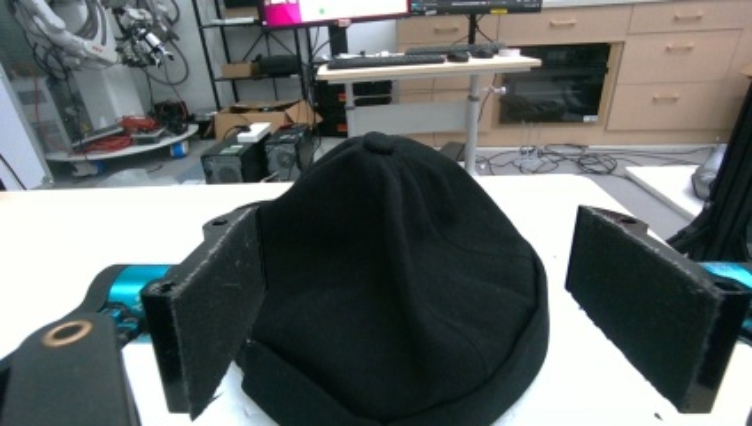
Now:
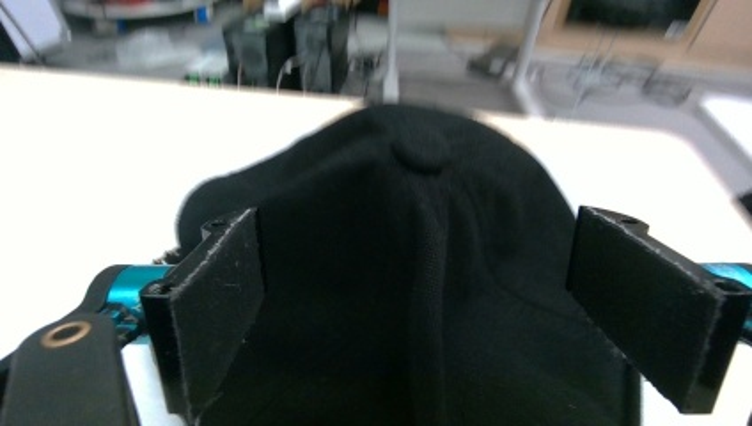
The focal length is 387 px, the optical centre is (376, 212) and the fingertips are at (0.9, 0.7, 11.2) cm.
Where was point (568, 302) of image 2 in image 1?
[494, 247]
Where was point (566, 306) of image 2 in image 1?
[493, 250]
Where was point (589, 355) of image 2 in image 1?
[510, 271]
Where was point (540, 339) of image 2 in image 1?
[477, 267]
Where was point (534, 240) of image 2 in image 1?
[466, 212]
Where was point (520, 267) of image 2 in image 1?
[459, 232]
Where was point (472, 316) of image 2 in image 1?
[430, 254]
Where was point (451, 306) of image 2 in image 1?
[415, 244]
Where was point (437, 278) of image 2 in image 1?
[399, 220]
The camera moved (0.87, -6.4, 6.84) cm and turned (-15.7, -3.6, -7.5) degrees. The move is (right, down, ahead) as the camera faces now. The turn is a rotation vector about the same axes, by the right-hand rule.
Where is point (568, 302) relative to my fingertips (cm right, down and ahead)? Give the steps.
In image 1: (494, 247)
Lens distortion: small
With the camera's turn undone = (494, 247) rotated by (15.7, 3.6, 7.5) degrees = (523, 157)
Disparity in y = 157 - 302 = -145 px
Pixels from centre = 157 - 212 = -55 px
Depth = (focal length * move down - pixels from centre * move ahead) / disparity = (387 * (-6.4) - (-55) * 6.84) / (-145) = (-2476.8 - (-376.2)) / (-145) = -2100.6 / (-145) = 14.5 cm
Right of the camera = (x - centre x) * depth / focal length = (568 - 376) * 14.5 / 387 = 7.2 cm
Down from the camera = (y - centre y) * depth / focal length = (302 - 212) * 14.5 / 387 = 3.4 cm
Offset = (right, down, depth) - fingertips = (7.2, 3.4, 14.5) - (0.9, 0.7, 11.2) = (6.3, 2.7, 3.3) cm
Between the fingers? no
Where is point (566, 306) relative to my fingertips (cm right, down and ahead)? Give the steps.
In image 1: (493, 250)
Lens distortion: small
With the camera's turn undone = (493, 250) rotated by (15.7, 3.6, 7.5) degrees = (522, 160)
Disparity in y = 160 - 306 = -146 px
Pixels from centre = 160 - 212 = -52 px
Depth = (focal length * move down - pixels from centre * move ahead) / disparity = (387 * (-6.4) - (-52) * 6.84) / (-146) = (-2476.8 - (-355.68)) / (-146) = -2121.12 / (-146) = 14.5 cm
Right of the camera = (x - centre x) * depth / focal length = (566 - 376) * 14.5 / 387 = 7.1 cm
Down from the camera = (y - centre y) * depth / focal length = (306 - 212) * 14.5 / 387 = 3.5 cm
Offset = (right, down, depth) - fingertips = (7.1, 3.5, 14.5) - (0.9, 0.7, 11.2) = (6.2, 2.8, 3.3) cm
Between the fingers? no
